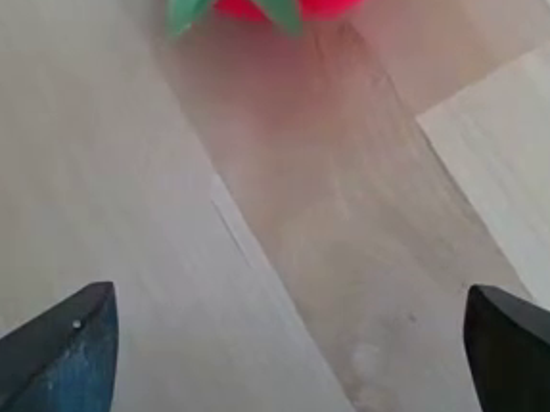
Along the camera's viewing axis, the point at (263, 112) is 15.1 cm out.
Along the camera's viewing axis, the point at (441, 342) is 13.9 cm out.
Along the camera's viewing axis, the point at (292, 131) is 15.0 cm out.
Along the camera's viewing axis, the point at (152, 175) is 14.6 cm out.
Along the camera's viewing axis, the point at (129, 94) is 15.1 cm out.
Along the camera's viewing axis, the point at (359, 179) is 14.8 cm out.
